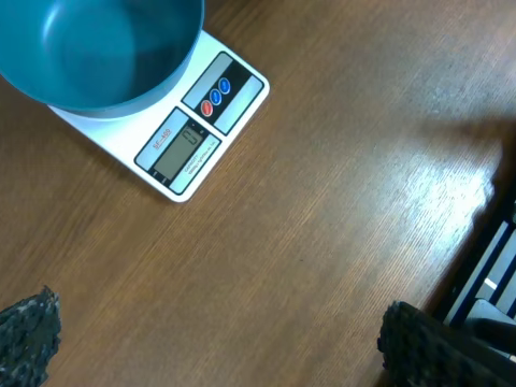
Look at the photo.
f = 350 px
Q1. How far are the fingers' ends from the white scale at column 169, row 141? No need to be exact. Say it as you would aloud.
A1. Twenty-six centimetres

